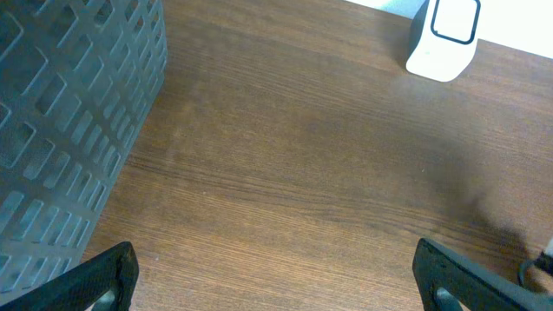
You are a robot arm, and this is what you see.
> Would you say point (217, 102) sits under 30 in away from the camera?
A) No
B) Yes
B
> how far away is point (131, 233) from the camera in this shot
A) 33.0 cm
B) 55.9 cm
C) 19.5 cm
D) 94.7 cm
A
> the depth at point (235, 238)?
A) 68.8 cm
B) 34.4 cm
B
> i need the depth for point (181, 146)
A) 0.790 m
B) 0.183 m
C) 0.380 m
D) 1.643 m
C
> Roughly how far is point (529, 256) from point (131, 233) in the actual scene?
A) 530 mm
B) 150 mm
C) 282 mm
A
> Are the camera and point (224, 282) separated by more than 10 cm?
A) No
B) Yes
B
